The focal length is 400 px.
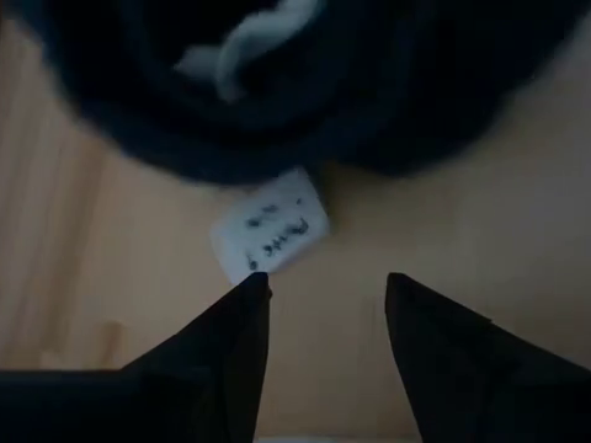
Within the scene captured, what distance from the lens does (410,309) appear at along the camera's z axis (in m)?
0.088

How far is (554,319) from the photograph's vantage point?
0.109 metres

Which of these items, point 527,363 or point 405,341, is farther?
point 405,341

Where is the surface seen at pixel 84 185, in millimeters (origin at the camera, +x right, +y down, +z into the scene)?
(-127, -22, 241)

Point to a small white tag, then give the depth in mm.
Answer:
[271,234], 162 mm

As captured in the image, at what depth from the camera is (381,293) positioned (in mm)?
135

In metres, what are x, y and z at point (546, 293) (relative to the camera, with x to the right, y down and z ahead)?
(0.071, 0.020, 0.111)

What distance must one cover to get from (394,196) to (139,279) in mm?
131

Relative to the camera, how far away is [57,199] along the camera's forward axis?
253 millimetres

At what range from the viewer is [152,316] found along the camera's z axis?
7.39 inches

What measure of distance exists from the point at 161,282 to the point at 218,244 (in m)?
0.037

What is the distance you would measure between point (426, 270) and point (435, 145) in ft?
0.141

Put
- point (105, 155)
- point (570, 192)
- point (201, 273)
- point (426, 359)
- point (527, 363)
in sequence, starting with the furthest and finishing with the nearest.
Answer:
point (105, 155)
point (201, 273)
point (570, 192)
point (426, 359)
point (527, 363)

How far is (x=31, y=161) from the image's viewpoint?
0.282 m

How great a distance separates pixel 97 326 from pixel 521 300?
0.636 ft

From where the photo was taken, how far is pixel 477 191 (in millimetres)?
127

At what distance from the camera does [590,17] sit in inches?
4.75

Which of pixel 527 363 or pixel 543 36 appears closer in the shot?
pixel 527 363
